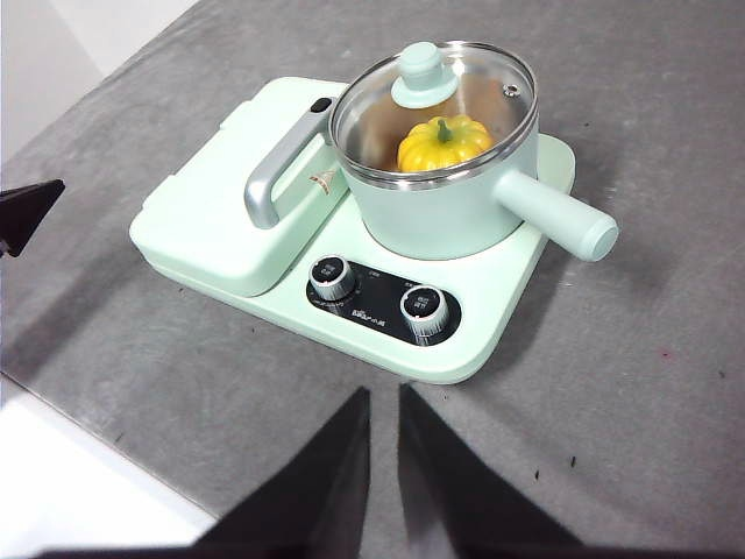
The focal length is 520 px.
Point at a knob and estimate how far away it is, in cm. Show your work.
Position in the image: (423, 303)
Endpoints: (414, 288), (436, 332)
Apparent span = sqrt((436 - 414)^2 + (332 - 288)^2) = 49 px
True span: about 3.6 cm
Distance from the camera = focal length * true span / apparent span = 520 * 3.6 / 49 = 38.2 cm
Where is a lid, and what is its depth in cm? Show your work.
Position in the image: (444, 80)
Endpoints: (335, 143), (532, 75)
Apparent span = sqrt((532 - 335)^2 + (143 - 75)^2) = 208 px
True span: about 15.2 cm
Distance from the camera = focal length * true span / apparent span = 520 * 15.2 / 208 = 38.0 cm
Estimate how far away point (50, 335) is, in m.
0.555
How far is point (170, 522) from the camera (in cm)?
40.1
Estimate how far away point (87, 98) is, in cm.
86.7
